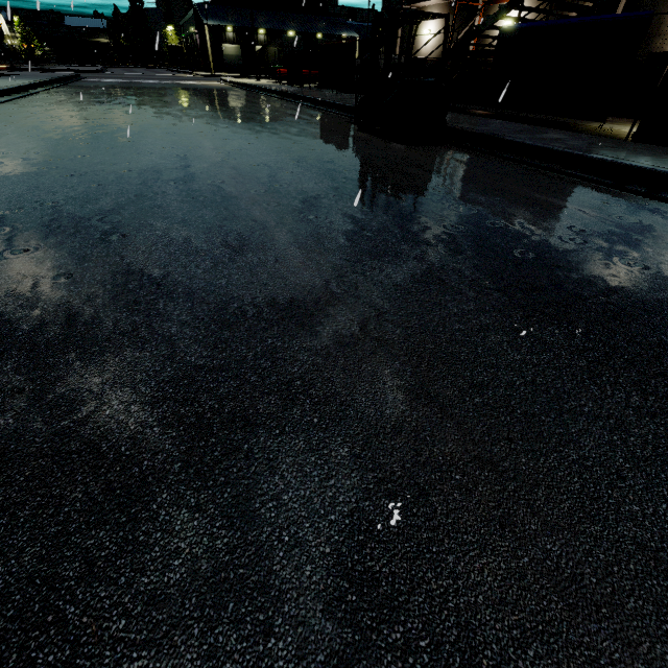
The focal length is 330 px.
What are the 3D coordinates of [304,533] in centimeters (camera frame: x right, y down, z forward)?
(-10, 69, 115)

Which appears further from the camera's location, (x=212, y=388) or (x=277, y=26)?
(x=277, y=26)

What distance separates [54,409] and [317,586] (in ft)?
4.52

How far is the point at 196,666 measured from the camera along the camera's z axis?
88cm

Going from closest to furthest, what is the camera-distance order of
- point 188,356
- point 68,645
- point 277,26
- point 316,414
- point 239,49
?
point 68,645 → point 316,414 → point 188,356 → point 277,26 → point 239,49

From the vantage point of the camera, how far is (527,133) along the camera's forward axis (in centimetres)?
776

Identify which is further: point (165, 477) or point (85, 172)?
point (85, 172)

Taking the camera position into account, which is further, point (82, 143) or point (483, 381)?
point (82, 143)

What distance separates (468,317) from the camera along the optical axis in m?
2.21

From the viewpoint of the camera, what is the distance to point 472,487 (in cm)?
129

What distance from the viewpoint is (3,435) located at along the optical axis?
55.2 inches

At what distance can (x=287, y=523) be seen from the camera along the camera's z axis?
3.84ft

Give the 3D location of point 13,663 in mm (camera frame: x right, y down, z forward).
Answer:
(-843, 865, 877)

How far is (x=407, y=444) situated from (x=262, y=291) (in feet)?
4.81

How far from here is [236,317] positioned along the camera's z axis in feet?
6.94

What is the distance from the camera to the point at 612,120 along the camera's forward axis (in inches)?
502

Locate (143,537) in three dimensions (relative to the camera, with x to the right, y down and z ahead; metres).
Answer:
(-0.64, 0.68, 1.12)

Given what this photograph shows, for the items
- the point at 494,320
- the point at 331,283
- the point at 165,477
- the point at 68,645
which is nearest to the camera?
the point at 68,645

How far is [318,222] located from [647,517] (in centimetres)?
318

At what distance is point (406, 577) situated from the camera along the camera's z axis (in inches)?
41.6

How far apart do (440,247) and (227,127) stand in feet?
26.2

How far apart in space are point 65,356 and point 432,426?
1.93 metres

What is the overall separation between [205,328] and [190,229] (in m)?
1.67
